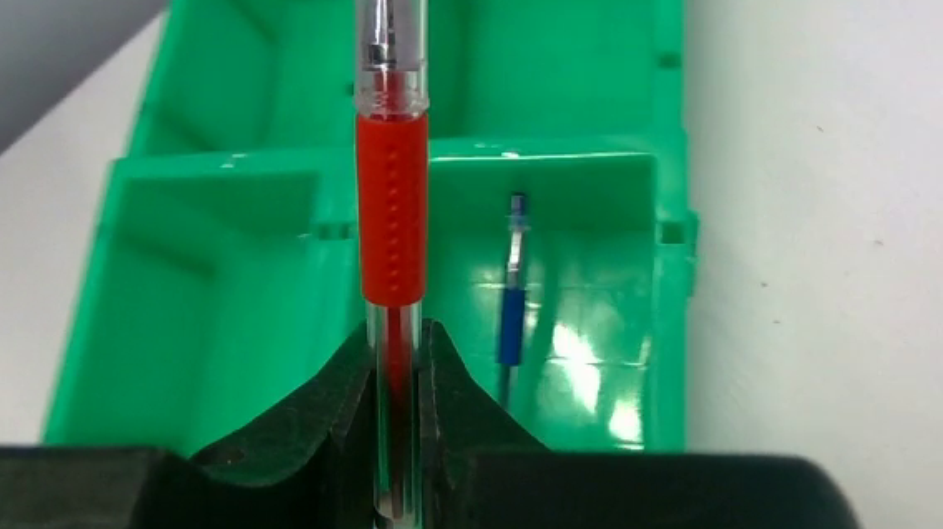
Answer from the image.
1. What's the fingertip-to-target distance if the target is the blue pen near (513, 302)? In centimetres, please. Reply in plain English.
The separation between the fingertips and the blue pen near (513, 302) measures 10.6 centimetres.
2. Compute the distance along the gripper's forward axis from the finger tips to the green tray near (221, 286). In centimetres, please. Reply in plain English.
For the fingertips to be even with the green tray near (221, 286), the arm must advance 12.2 centimetres.
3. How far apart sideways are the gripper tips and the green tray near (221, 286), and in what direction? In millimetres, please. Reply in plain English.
The lateral move that lines the hand up with the green tray near (221, 286) is 101 millimetres to the left.
